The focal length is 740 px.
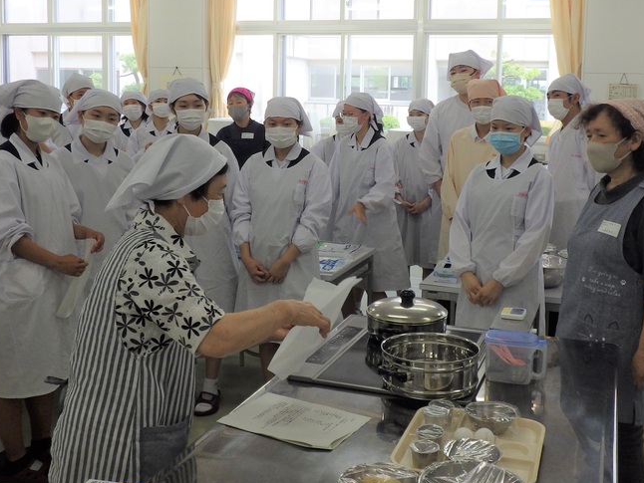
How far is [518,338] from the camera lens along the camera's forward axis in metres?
1.89

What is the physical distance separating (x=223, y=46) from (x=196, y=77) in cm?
53

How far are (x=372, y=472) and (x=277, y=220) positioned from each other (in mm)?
2183

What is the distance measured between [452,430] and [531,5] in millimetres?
7935

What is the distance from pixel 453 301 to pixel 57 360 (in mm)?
1662

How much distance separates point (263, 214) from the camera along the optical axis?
3433mm

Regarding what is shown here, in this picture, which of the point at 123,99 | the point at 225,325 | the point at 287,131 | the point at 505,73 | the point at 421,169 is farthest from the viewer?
the point at 505,73

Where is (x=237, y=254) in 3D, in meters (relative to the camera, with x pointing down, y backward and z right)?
(0.07, -3.75, -0.43)

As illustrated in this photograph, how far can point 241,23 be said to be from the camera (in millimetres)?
9533

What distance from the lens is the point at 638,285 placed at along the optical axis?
208cm

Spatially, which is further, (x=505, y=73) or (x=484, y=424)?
(x=505, y=73)

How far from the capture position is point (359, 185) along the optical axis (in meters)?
4.45

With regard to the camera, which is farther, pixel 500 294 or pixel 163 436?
pixel 500 294

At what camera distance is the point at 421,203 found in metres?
4.90

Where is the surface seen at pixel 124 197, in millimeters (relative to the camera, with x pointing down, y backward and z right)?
(-98, -1651, -442)

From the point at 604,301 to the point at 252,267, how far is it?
1.71 m

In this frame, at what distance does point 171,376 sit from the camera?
1.67m

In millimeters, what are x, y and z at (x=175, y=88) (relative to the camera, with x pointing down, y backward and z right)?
(-797, -3829, -758)

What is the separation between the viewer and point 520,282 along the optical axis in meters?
2.91

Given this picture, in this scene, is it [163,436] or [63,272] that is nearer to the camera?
[163,436]

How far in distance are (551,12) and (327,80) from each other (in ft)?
9.47

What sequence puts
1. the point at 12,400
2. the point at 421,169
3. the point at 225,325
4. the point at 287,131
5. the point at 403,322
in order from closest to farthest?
the point at 225,325 → the point at 403,322 → the point at 12,400 → the point at 287,131 → the point at 421,169

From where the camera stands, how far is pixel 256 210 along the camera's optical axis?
346 centimetres
